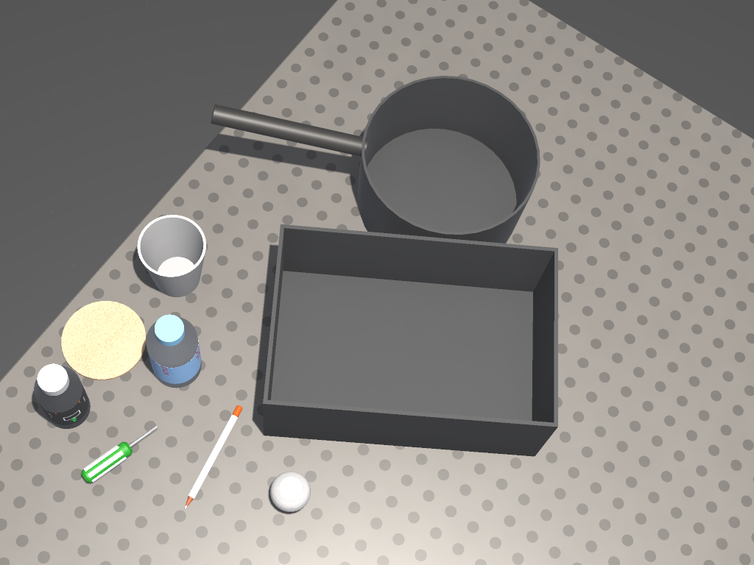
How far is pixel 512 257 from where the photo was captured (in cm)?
134.9

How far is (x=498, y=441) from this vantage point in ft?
4.31

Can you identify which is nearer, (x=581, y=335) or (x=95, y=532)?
(x=95, y=532)

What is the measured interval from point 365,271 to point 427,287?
0.248 ft

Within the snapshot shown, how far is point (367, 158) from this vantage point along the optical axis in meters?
1.46

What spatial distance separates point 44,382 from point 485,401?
1.569 feet

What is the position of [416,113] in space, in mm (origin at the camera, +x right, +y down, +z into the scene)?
(47, -201, 1468)

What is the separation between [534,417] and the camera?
53.74 inches

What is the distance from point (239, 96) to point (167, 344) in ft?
4.21

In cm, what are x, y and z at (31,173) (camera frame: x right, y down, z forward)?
(-66.4, -20.9, 236.8)

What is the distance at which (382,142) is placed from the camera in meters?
1.48

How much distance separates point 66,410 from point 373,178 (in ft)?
1.49

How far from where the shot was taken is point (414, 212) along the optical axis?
1463 mm

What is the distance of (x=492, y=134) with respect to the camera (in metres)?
1.48

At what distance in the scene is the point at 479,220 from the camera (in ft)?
4.81

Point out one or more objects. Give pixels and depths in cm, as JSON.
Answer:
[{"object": "pot", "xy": [429, 158], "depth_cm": 149.2}, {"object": "pen", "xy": [213, 455], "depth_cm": 132.9}]

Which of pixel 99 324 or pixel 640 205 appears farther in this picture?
pixel 640 205
